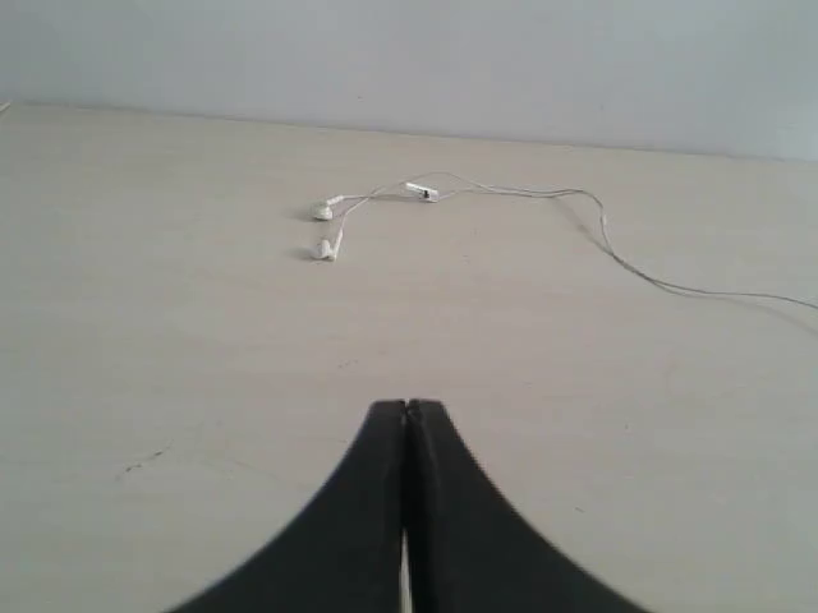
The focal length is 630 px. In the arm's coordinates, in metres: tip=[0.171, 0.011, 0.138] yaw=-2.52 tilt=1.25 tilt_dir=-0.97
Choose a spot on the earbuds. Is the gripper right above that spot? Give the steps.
Earbuds: at (322, 250)
Where the gripper would land: below the picture
Error right in the picture: about -0.051 m
Error up in the picture: about 0.306 m
Picture right, in the arm's axes = (cos(yaw), sin(yaw)) = (cos(-2.52), sin(-2.52)) = (-0.813, -0.582)
Picture up, in the arm's axes = (-sin(yaw), cos(yaw)) = (0.582, -0.813)
Move = error right * picture right + error up * picture up = -0.051 * (-0.813, -0.582) + 0.306 * (0.582, -0.813) = (0.220, -0.219) m
Target = tip + move = (0.171, 0.011) + (0.220, -0.219) = (0.391, -0.208) m
Distance to move = sqrt(0.220^2 + (-0.219)^2) = 0.310 m
Lined up (within 0.02 m)? 0.310 >= 0.02, so no
